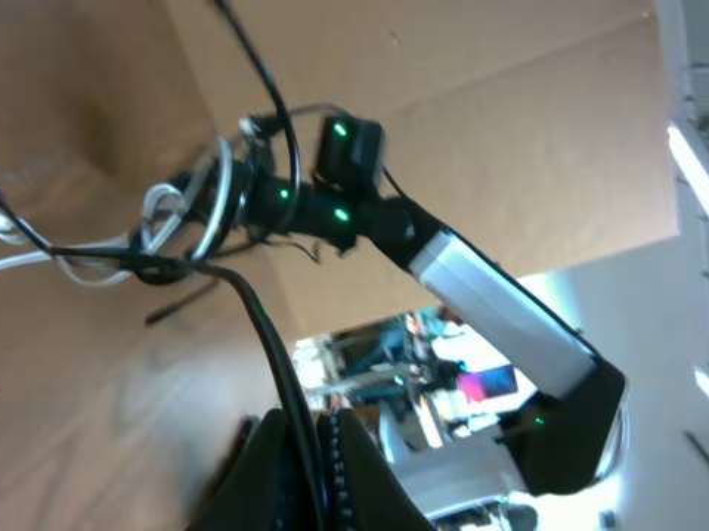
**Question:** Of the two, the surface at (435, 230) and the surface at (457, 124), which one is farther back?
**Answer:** The surface at (457, 124).

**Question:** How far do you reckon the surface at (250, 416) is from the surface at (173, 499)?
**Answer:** 22.8 cm.

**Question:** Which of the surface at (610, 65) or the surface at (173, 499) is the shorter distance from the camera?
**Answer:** The surface at (173, 499).

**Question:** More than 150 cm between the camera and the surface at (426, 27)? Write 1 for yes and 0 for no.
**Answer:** 0

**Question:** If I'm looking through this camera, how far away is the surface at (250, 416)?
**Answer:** 73.6 cm.

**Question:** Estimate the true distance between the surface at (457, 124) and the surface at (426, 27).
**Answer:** 17.4 cm.

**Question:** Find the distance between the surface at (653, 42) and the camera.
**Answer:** 83.1 cm.

